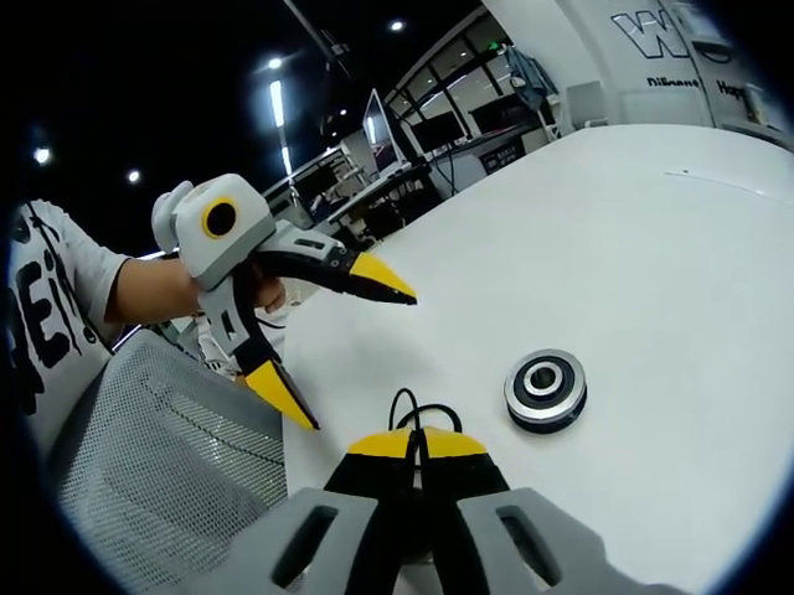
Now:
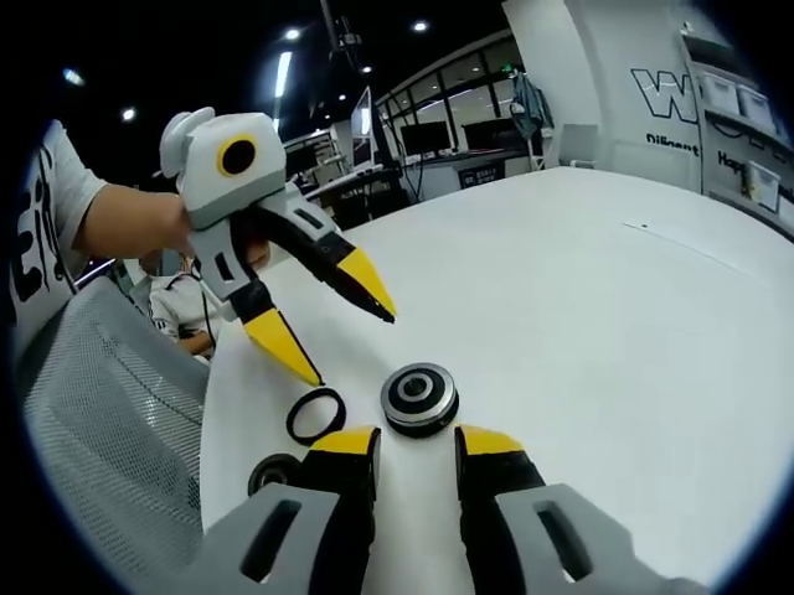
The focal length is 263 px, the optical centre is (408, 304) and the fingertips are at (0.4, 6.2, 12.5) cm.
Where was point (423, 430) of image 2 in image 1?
[552, 426]
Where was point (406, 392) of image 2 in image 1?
[534, 385]
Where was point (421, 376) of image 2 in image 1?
[548, 365]
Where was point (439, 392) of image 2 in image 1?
[569, 383]
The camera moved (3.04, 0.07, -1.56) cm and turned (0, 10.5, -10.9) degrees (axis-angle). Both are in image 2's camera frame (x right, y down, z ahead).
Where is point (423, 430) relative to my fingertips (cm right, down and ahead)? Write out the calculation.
In image 1: (552, 426)
Lens distortion: too large to triangulate
Depth by eye ≈ 12.5 cm
Right of the camera ≈ 0.8 cm
Down from the camera ≈ 6.6 cm
From the fingertips = (right, down, depth) − fingertips = (0.8, 6.6, 12.5) − (0.4, 6.2, 12.5) = (0.4, 0.4, 0.0) cm
Would the fingertips close on that exact spot? yes
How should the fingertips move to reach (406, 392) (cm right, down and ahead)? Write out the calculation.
In image 1: (534, 385)
Lens distortion: too large to triangulate
Depth by eye ≈ 13.6 cm
Right of the camera = (x − centre x) × depth / focal length = (406 − 408) × 13.6 / 263 = -0.1 cm
Down from the camera = (y − centre y) × depth / focal length = (392 − 304) × 13.6 / 263 = 4.6 cm
From the fingertips = (right, down, depth) − fingertips = (-0.1, 4.6, 13.6) − (0.4, 6.2, 12.5) = (-0.5, -1.6, 1.1) cm
Would the fingertips close on that exact spot? maybe
